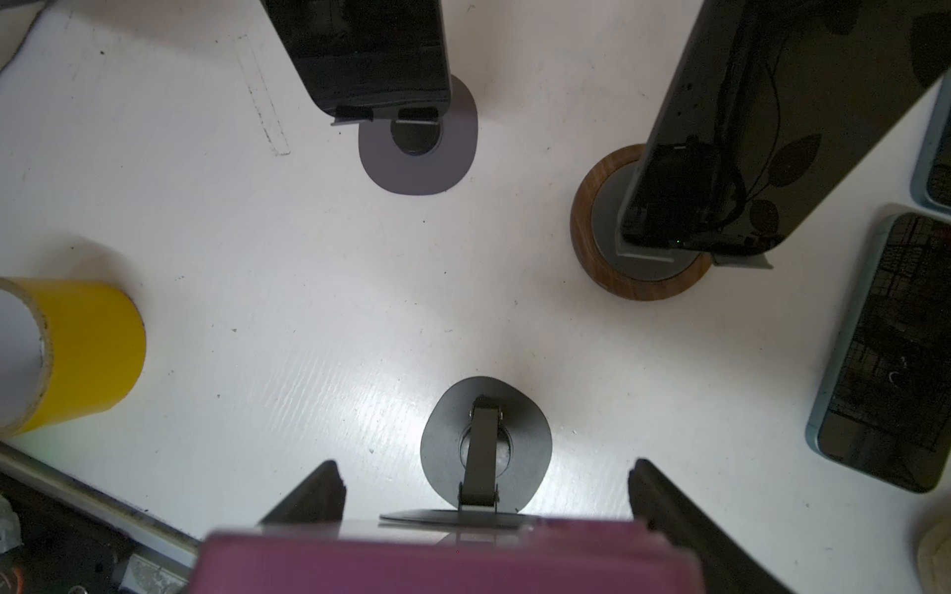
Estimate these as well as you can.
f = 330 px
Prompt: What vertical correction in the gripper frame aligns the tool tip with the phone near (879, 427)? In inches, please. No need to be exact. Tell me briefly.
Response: Go 3 inches down.

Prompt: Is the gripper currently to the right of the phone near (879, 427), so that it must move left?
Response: no

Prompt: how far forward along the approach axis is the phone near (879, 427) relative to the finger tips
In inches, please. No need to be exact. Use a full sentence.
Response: Projected onto the approach axis, the distance from the fingertips to the phone near (879, 427) comes to 3 inches.

